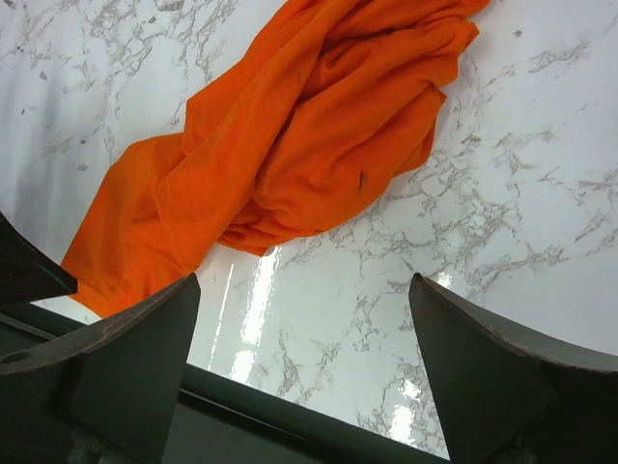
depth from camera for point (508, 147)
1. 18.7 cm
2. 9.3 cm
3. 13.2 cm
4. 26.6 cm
4. 26.6 cm
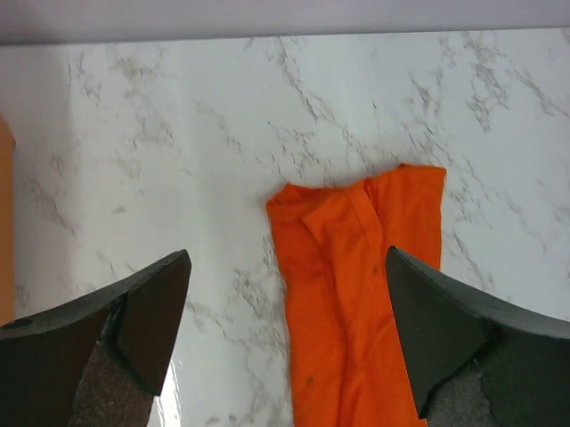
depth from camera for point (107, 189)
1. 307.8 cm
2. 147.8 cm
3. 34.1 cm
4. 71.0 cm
3. 34.1 cm
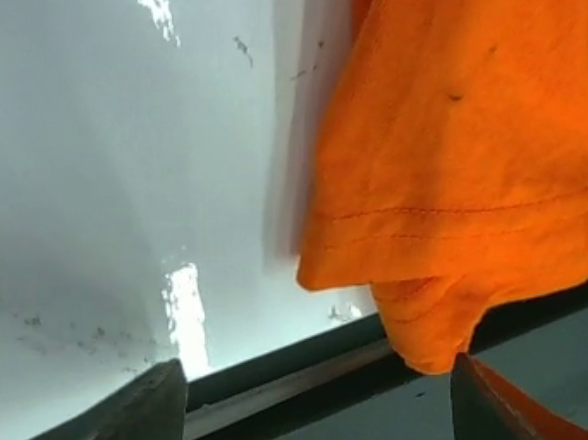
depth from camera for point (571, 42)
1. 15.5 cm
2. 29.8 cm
1. 15.5 cm
